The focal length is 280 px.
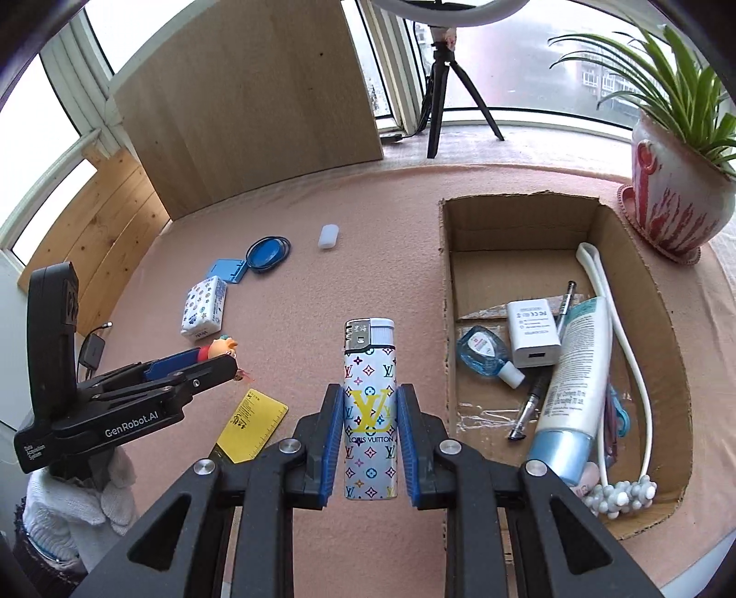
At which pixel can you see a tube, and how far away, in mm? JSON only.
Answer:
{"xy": [575, 373], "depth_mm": 143}

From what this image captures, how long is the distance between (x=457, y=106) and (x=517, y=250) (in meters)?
0.396

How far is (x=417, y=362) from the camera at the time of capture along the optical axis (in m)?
0.223

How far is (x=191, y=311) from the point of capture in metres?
0.296

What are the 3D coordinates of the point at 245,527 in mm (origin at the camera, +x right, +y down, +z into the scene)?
(-27, 45, 45)

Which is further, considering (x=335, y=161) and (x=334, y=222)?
(x=335, y=161)

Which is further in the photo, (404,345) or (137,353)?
(137,353)

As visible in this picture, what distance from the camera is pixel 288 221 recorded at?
0.378 meters

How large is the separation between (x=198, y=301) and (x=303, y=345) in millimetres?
160

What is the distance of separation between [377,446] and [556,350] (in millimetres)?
137

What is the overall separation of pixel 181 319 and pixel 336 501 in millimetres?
320

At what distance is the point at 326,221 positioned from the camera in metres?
0.353

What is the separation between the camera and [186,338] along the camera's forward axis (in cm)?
29.7

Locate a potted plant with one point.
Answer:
(676, 193)

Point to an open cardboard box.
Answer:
[449, 258]

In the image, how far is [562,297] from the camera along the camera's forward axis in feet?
0.673

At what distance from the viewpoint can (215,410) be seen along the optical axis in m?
0.248

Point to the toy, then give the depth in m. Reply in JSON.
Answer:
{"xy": [221, 347], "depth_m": 0.188}

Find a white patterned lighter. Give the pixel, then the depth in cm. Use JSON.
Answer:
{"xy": [370, 405], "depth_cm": 11.1}

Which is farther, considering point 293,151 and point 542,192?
point 293,151

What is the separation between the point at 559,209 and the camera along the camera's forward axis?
0.202 meters

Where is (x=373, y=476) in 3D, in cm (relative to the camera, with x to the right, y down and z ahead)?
(0.2, 6.3, 10.2)

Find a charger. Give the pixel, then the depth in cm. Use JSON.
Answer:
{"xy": [534, 331], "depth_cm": 17.1}
